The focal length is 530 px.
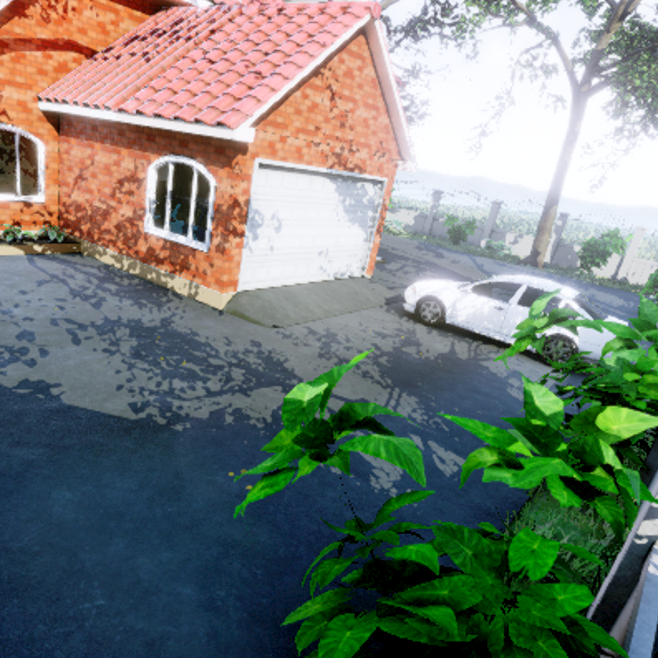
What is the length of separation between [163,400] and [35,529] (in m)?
2.66

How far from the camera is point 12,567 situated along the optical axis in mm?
3464

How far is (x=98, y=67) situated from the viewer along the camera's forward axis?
12.4 meters

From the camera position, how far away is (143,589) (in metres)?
3.56

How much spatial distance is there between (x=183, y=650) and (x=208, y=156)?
29.3ft

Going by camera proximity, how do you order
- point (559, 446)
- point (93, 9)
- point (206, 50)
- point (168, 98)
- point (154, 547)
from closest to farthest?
point (559, 446)
point (154, 547)
point (168, 98)
point (206, 50)
point (93, 9)

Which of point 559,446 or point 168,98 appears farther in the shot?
point 168,98

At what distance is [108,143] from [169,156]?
6.95 feet

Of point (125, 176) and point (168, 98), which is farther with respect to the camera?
point (125, 176)

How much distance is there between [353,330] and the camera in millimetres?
11011

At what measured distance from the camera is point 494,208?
2950cm

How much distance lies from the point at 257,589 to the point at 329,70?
33.4 feet

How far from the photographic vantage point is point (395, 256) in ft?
73.5

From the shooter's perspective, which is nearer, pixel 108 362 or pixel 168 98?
pixel 108 362

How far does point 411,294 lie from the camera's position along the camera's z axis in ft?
41.5

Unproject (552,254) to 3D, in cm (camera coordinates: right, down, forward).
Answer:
(1088, -348, 2825)

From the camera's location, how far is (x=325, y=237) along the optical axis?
13136mm

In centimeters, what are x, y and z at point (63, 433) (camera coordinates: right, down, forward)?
(-281, 111, 525)

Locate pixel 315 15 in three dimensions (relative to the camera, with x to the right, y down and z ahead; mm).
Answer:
(-353, -6285, 11594)

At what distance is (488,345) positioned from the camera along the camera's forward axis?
11859 mm

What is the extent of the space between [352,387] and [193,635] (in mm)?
5090

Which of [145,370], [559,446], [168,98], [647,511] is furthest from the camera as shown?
[168,98]

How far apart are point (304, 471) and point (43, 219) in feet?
41.2
